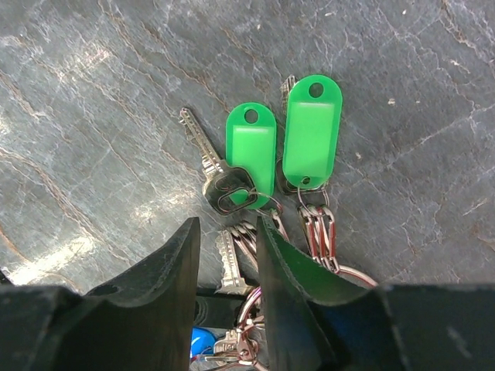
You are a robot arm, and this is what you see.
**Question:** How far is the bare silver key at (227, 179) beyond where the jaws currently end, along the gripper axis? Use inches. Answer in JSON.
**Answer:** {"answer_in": 0.7}

